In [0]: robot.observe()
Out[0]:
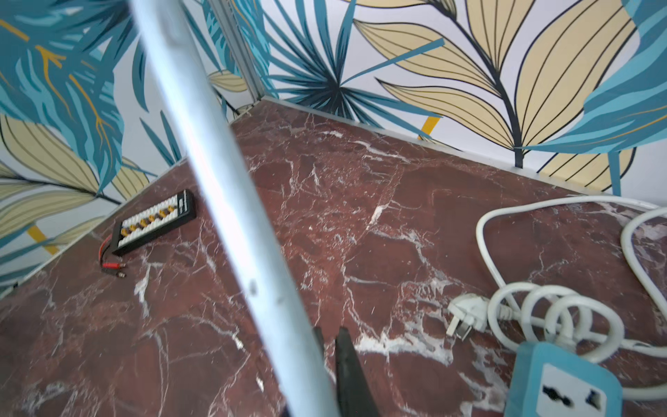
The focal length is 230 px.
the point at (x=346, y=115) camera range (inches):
21
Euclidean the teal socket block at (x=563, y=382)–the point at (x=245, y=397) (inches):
11
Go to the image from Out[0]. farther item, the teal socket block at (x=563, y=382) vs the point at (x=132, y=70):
point at (x=132, y=70)
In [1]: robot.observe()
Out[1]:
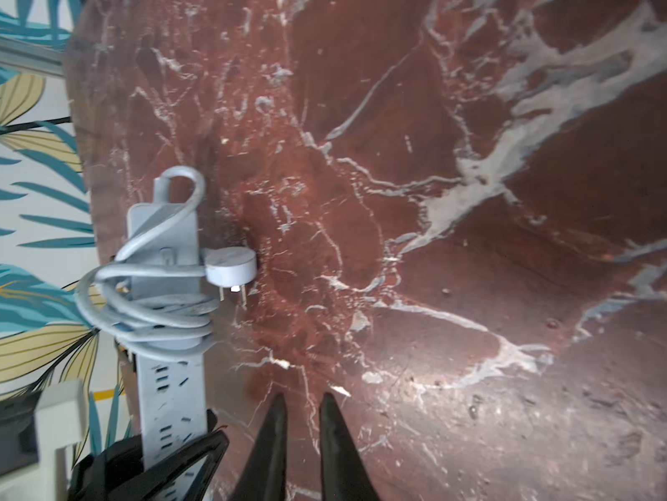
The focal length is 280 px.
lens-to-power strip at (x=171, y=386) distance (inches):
8
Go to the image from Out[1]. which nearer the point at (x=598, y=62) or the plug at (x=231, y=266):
point at (x=598, y=62)
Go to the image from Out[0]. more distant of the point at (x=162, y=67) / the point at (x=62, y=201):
point at (x=62, y=201)
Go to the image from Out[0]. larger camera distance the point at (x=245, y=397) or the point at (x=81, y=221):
point at (x=81, y=221)
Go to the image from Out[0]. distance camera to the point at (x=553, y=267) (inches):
10
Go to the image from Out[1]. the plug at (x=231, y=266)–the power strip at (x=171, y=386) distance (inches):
4
